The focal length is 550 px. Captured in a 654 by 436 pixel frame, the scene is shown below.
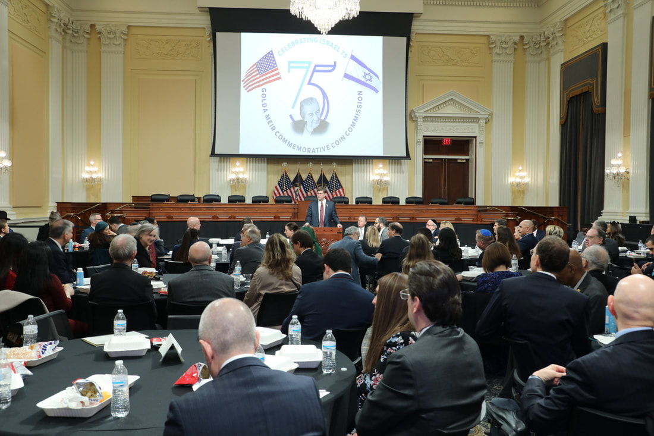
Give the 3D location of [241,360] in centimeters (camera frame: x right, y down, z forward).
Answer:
(-25, 42, 161)

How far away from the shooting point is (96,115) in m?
15.7

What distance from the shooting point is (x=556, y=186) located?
605 inches

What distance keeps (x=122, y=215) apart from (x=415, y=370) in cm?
1224

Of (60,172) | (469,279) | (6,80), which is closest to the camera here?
(469,279)

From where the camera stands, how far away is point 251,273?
5902mm

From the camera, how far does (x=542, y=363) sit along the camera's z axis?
3.22 m

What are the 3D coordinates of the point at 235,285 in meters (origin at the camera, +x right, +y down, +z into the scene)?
(-0.90, 0.67, 5.41)

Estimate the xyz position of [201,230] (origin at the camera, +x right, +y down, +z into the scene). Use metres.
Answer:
(-3.00, 0.30, 13.18)

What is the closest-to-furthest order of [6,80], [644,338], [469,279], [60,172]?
[644,338] → [469,279] → [6,80] → [60,172]

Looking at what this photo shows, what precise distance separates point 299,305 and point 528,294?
141 centimetres

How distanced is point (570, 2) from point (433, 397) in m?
15.3

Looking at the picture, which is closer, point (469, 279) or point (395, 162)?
point (469, 279)

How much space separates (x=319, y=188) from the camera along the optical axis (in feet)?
52.4

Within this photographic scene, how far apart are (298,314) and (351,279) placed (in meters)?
0.43

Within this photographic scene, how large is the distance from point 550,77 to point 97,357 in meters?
15.8

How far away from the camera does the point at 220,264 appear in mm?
6883

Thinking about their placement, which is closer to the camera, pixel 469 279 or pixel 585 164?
pixel 469 279

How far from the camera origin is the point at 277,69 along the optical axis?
51.2 feet

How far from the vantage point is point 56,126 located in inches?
580

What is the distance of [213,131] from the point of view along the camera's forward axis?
51.3 ft

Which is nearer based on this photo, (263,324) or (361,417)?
(361,417)

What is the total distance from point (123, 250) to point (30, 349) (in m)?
1.50
